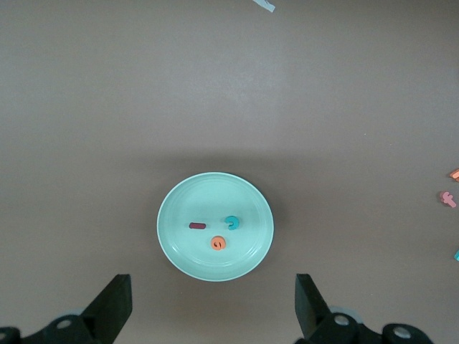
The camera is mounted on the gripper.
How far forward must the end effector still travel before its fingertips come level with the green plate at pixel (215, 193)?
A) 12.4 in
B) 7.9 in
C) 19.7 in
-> A)
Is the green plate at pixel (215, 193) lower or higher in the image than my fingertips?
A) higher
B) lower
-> A)
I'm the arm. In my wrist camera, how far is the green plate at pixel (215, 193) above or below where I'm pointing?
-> Up: 0.1 in
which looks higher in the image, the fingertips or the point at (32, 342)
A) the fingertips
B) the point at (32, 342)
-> A)
